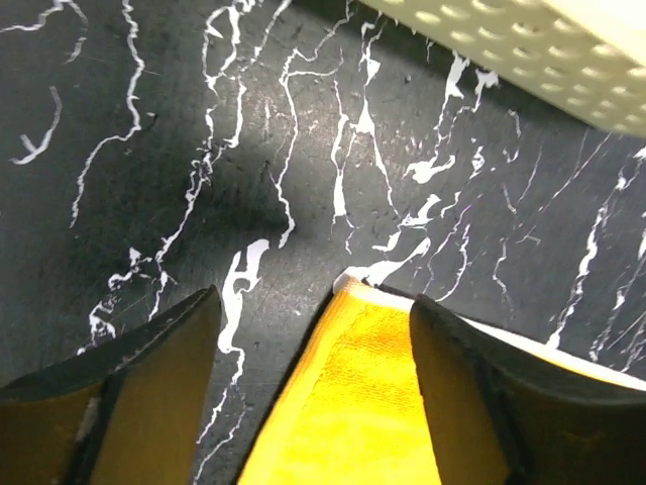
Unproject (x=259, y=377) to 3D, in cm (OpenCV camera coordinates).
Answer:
(-2.8, 6.0, 19.2)

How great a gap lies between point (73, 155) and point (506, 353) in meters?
0.143

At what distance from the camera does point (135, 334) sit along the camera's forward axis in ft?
0.336

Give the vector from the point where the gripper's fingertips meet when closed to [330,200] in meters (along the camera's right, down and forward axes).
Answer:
(0.007, -0.037, 0.027)

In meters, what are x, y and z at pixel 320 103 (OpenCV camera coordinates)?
(-0.001, -0.052, 0.163)

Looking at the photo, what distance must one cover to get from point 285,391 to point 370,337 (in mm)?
46

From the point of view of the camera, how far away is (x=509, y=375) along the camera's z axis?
0.077 metres

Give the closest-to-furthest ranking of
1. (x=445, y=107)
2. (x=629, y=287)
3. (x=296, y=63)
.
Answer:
(x=296, y=63) → (x=445, y=107) → (x=629, y=287)

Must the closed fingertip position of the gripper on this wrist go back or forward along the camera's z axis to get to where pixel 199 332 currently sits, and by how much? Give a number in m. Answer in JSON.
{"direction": "back", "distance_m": 0.021}

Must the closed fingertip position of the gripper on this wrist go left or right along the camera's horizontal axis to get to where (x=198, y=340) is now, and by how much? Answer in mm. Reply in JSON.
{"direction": "left", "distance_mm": 33}

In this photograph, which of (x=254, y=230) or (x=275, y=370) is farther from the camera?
(x=275, y=370)

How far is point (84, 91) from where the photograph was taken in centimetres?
13.9

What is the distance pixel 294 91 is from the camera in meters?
0.159

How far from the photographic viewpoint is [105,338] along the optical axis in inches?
6.54

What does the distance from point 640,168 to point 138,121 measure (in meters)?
0.235

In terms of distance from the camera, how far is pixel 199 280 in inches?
6.71

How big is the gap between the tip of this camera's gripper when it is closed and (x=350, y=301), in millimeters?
43

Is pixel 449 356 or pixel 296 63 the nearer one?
pixel 449 356

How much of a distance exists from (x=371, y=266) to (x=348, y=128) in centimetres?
6.0

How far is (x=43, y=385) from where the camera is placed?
0.229ft

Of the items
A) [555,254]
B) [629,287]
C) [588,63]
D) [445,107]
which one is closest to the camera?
[588,63]

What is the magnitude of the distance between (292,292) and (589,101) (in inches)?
5.34

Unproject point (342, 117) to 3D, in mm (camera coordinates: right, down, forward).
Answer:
(8, -48, 167)

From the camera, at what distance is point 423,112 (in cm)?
17.6

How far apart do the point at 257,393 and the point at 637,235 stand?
215 mm

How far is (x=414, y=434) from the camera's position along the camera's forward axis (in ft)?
0.749

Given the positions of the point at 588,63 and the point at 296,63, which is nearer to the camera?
the point at 588,63
